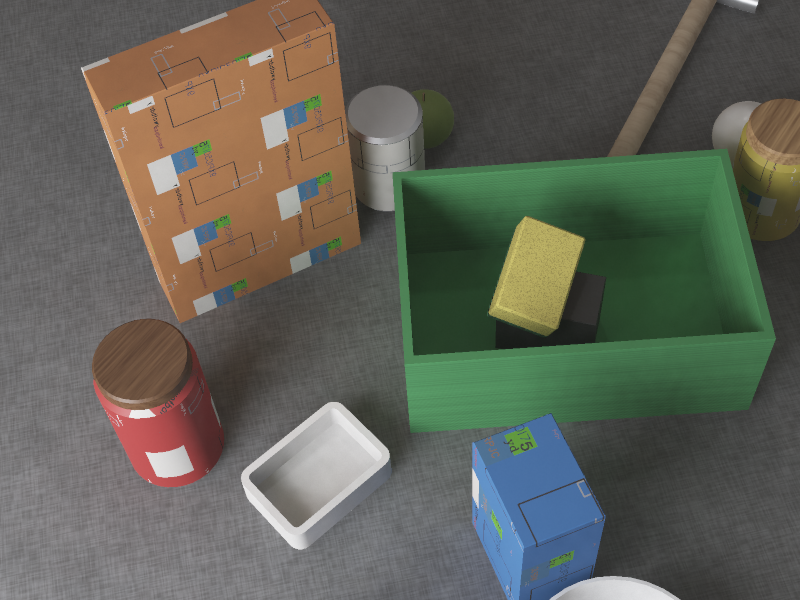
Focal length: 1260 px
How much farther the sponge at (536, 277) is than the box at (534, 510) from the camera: sixteen centimetres.
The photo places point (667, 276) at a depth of one hundred nineteen centimetres.
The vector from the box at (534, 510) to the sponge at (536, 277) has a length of twenty-four centimetres.
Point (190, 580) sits one hundred five centimetres from the camera.
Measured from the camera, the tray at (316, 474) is one hundred nine centimetres away.
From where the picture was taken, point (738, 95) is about one hundred thirty-two centimetres away.
